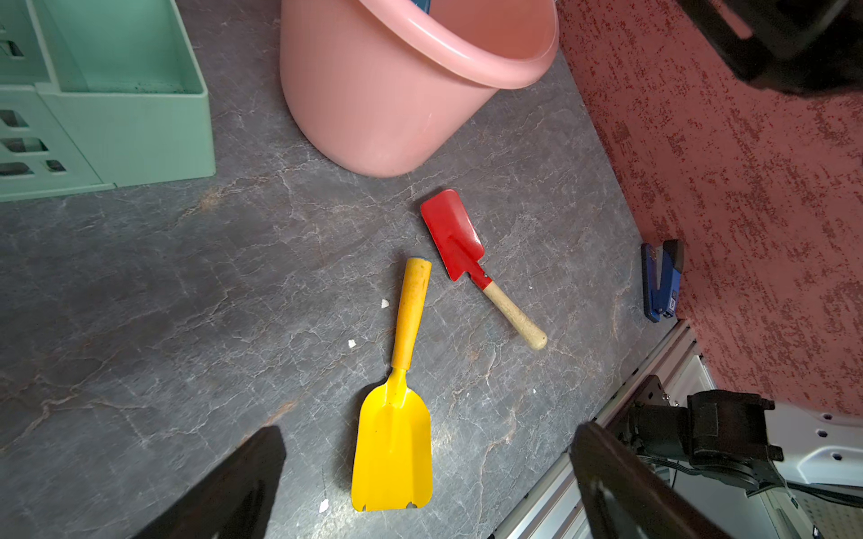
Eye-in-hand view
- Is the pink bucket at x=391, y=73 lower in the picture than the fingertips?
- No
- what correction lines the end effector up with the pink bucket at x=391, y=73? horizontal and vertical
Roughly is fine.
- Left 24 mm, up 104 mm
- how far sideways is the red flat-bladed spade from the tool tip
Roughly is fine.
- Right 21 mm
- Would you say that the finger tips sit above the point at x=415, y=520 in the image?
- Yes
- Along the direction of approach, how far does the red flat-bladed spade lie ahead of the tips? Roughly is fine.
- 286 mm
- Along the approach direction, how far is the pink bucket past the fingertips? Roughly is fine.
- 166 mm
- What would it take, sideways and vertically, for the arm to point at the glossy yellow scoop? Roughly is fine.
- Left 30 mm, down 158 mm
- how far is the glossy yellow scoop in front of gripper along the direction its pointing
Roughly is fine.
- 111 mm
